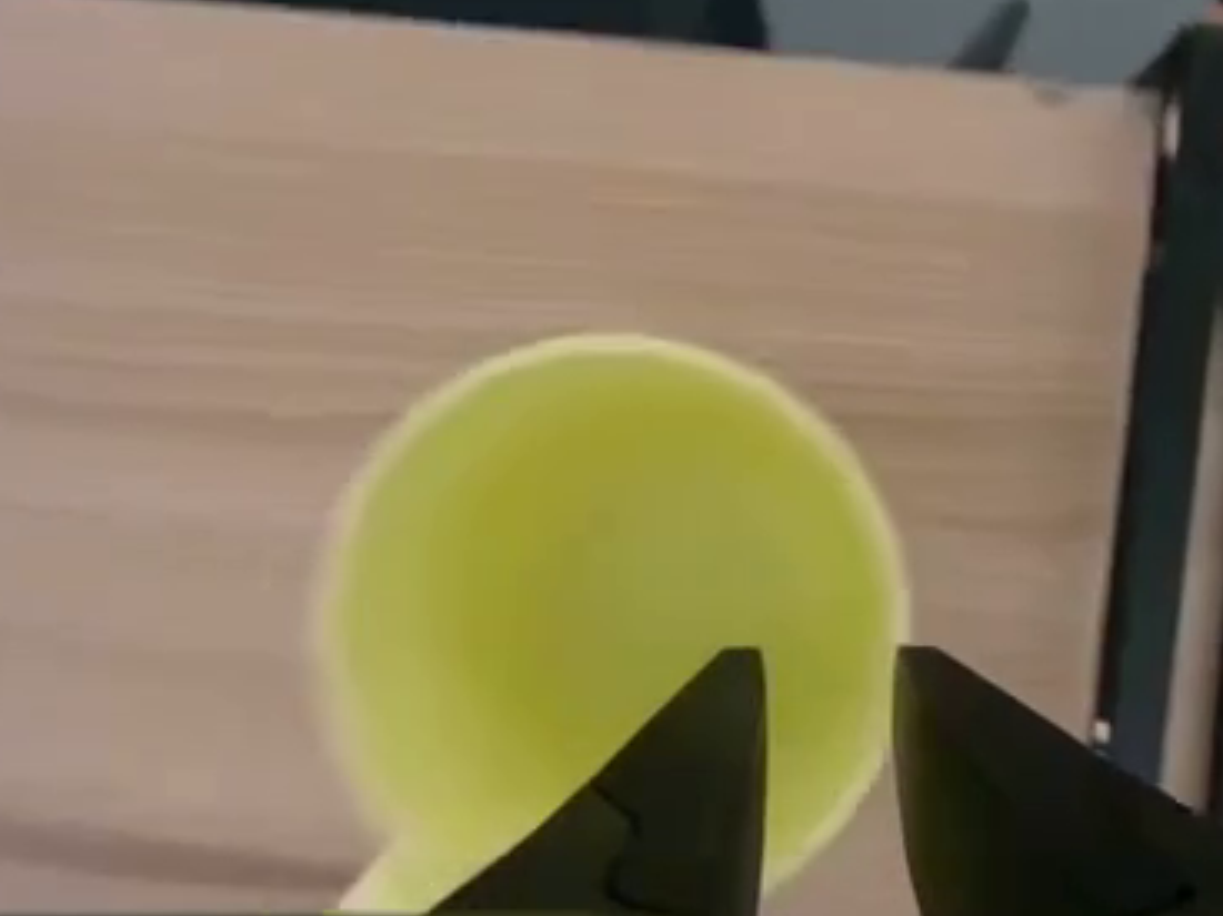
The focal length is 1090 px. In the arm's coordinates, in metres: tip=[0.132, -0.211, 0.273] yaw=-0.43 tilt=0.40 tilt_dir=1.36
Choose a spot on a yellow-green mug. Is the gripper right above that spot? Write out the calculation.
Yellow-green mug: pixel (611, 517)
Spot straight below the gripper: (846, 639)
Gap right in the image ≈ -0.038 m
Gap up in the image ≈ 0.018 m
Image right, in the arm's axes = (cos(yaw), sin(yaw)) = (cos(-0.43), sin(-0.43)) = (0.909, -0.417)
Image up, in the arm's axes = (-sin(yaw), cos(yaw)) = (0.417, 0.909)
Move = gap right · image right + gap up · image up = -0.038 · (0.909, -0.417) + 0.018 · (0.417, 0.909) = (-0.027, 0.032) m
Goal = tip + move = (0.132, -0.211) + (-0.027, 0.032) = (0.105, -0.179) m
Distance to move = √((-0.027)² + 0.032²) = 0.042 m
Lined up (within 0.02 m)? 0.042 ≥ 0.02, so no
